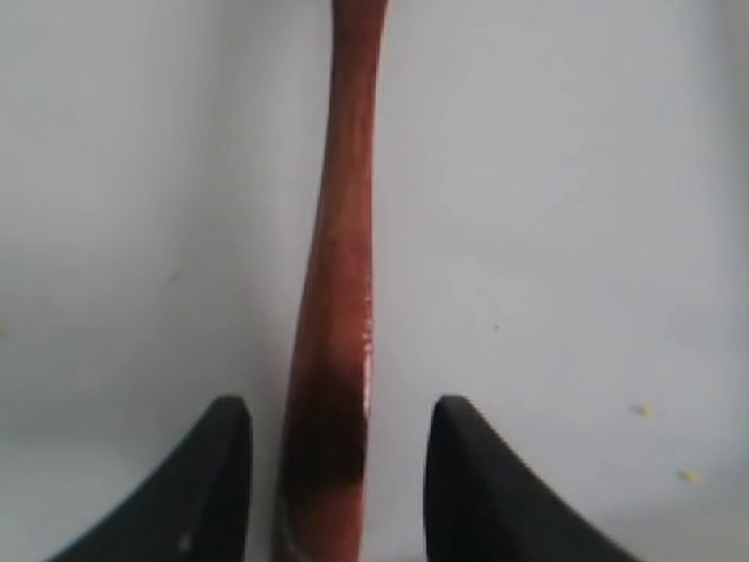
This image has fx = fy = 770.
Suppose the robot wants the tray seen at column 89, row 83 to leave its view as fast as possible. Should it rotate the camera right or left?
Right.
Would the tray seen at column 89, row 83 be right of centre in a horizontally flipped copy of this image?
Yes.
